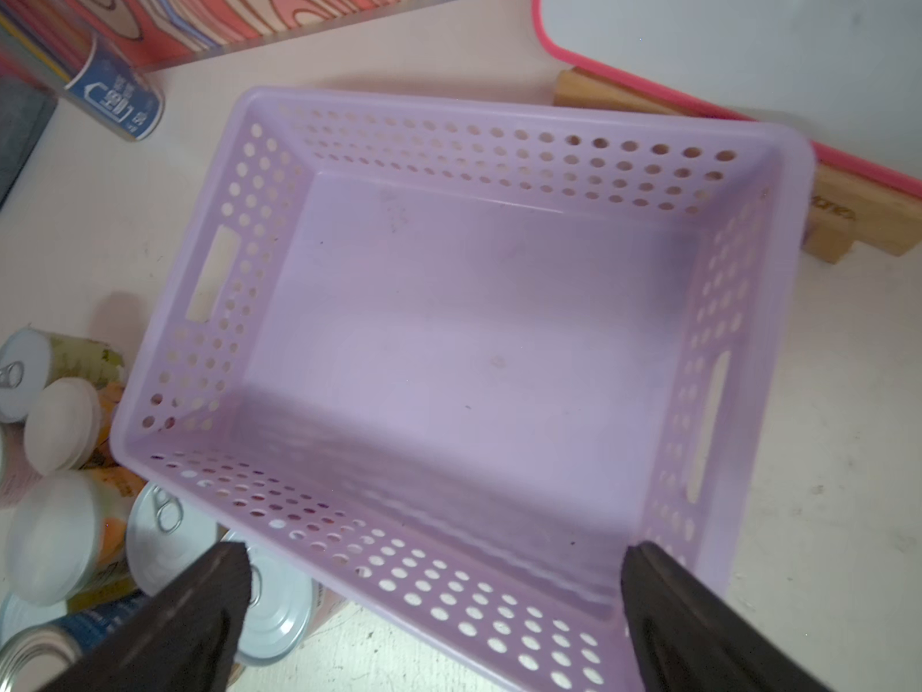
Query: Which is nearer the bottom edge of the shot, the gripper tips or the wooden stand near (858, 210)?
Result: The gripper tips.
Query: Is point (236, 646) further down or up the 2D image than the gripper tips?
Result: Down.
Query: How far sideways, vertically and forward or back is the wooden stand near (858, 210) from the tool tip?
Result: Right 19.8 cm, then up 5.9 cm, then forward 13.2 cm.
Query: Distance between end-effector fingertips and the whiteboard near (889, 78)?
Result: 26.1 cm.
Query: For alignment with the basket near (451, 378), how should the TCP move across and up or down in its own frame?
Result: Right 0.4 cm, then down 6.0 cm.
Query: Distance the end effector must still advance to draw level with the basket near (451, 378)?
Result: 18.2 cm.
